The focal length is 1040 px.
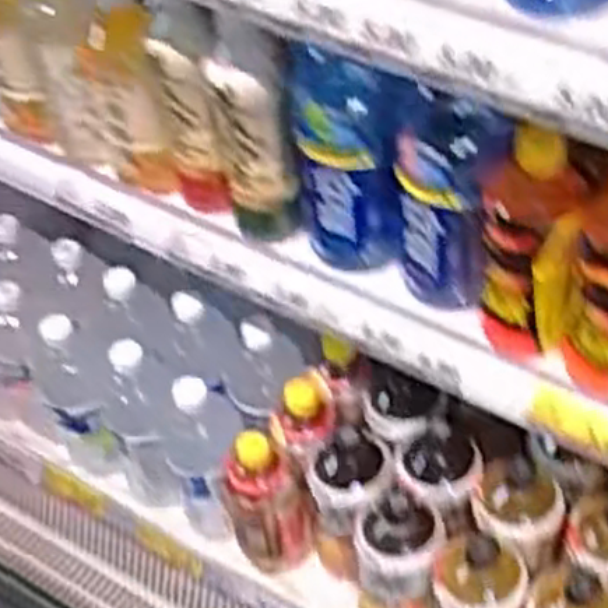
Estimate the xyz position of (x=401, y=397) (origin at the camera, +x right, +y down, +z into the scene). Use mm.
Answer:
(100, 95, 1052)

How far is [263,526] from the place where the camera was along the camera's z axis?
1.026 meters

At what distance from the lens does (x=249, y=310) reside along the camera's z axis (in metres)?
1.071

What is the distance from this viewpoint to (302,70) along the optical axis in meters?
0.753

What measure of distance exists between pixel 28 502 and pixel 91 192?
45.2 centimetres

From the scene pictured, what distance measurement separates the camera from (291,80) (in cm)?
76.0

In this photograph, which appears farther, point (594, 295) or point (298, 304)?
point (298, 304)

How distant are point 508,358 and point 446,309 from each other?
6.5 cm

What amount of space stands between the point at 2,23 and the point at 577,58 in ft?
1.751

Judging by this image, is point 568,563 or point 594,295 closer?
point 594,295

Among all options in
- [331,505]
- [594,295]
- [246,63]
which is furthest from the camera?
[331,505]

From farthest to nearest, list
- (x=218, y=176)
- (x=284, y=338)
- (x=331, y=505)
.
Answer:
(x=284, y=338) > (x=331, y=505) > (x=218, y=176)

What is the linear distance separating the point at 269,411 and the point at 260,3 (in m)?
0.519

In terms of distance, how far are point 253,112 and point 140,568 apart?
627 mm

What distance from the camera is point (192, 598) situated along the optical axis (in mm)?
1171

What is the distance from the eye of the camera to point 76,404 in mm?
1104

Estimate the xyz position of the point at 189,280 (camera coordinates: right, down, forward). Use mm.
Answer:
(-118, -24, 1093)

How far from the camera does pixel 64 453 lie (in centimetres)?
119.6

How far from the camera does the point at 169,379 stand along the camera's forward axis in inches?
40.45

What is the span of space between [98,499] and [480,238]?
24.82 inches

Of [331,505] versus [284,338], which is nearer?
[331,505]

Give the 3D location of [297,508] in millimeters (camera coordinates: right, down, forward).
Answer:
(-7, 203, 1031)

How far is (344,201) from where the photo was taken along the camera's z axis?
0.806 meters
